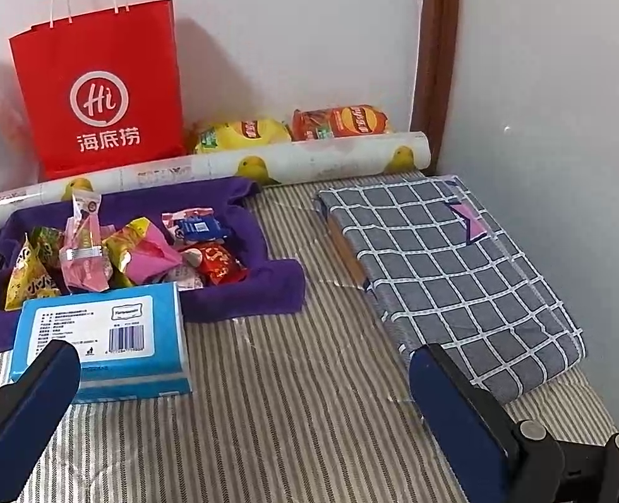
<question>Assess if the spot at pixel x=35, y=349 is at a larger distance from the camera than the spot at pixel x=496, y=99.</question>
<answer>no</answer>
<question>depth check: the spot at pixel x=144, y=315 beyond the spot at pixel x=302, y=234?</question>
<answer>no</answer>
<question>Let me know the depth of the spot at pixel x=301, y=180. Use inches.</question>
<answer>~22.6 inches</answer>
